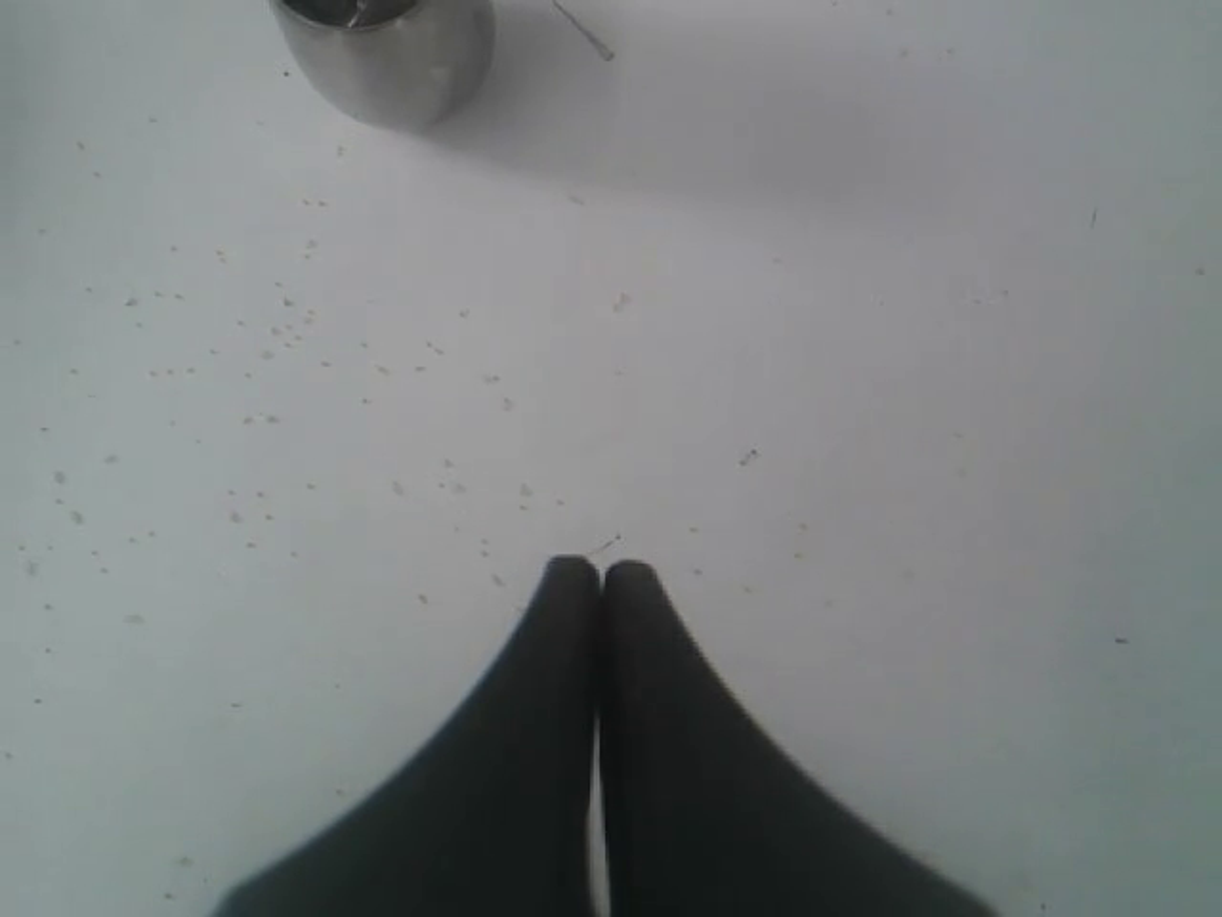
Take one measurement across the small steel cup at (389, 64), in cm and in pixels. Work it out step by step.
Real span: about 7.1 cm
Edge pixels: (300, 64), (489, 64)
Span in the image = 489 - 300 = 189 px
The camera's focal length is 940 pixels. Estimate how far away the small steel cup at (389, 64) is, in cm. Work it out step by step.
Depth = focal length * real span / span in the image = 940 * 7.1 / 189 = 35.3 cm
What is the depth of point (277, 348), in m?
0.375
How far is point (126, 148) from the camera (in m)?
0.399
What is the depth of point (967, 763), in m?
0.330
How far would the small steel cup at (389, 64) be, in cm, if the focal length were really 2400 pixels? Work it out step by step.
Depth = focal length * real span / span in the image = 2400 * 7.1 / 189 = 90.2 cm
